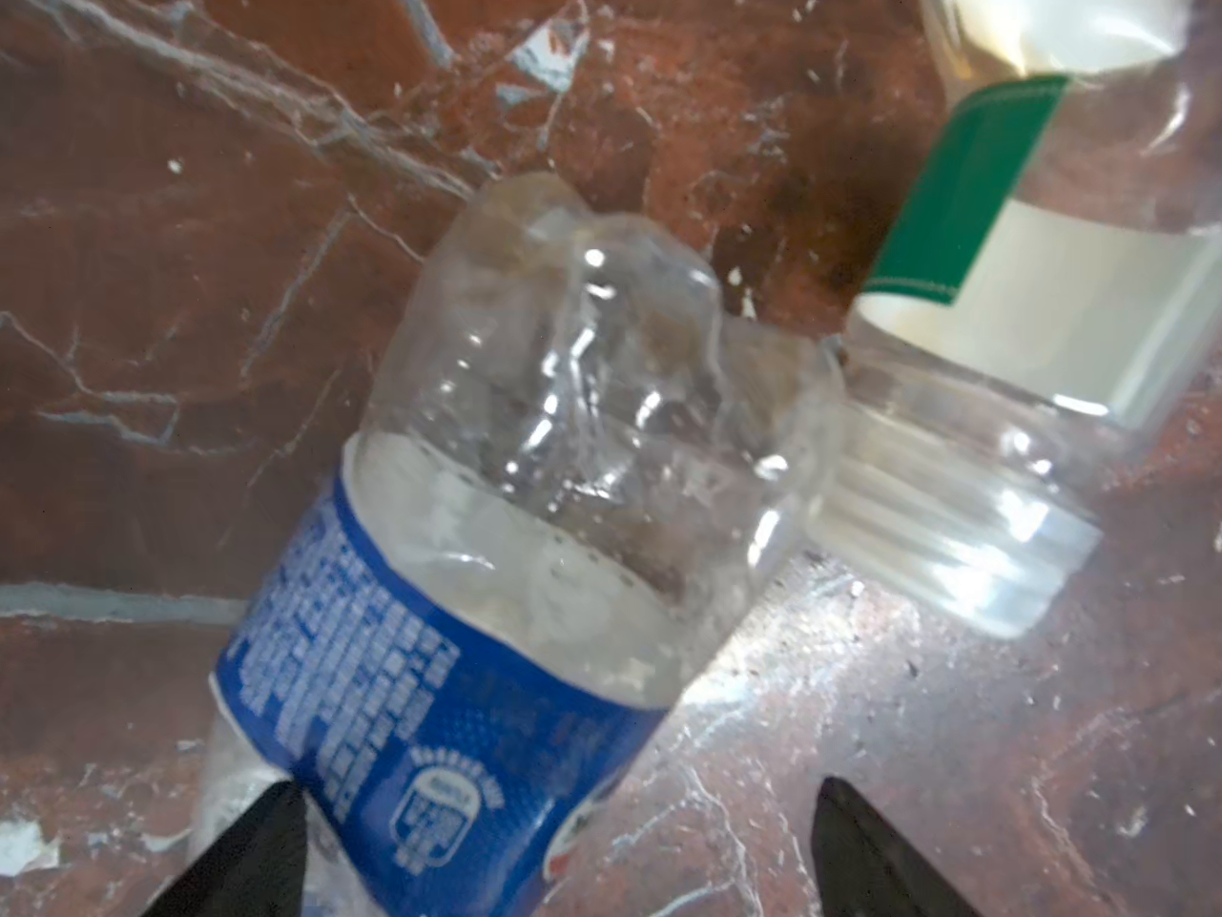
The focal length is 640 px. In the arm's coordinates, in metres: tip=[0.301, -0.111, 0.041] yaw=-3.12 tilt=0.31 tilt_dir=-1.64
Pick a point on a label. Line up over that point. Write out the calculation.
Label: at (459, 759)
Going straight down, the gripper lands at: (554, 823)
Error right in the image ≈ -0.013 m
Error up in the image ≈ 0.018 m
Image right, in the arm's axes = (cos(yaw), sin(yaw)) = (cos(-3.12), sin(-3.12)) = (-1.000, -0.022)
Image up, in the arm's axes = (-sin(yaw), cos(yaw)) = (0.022, -1.000)
Move = error right × image right + error up × image up = -0.013 × (-1.000, -0.022) + 0.018 × (0.022, -1.000) = (0.013, -0.018) m
Target = tip + move = (0.301, -0.111) + (0.013, -0.018) = (0.314, -0.129) m
Length of the move = √(0.013² + (-0.018)²) = 0.022 m
Lined up before moving (within 0.02 m)? 0.022 ≥ 0.02, so no
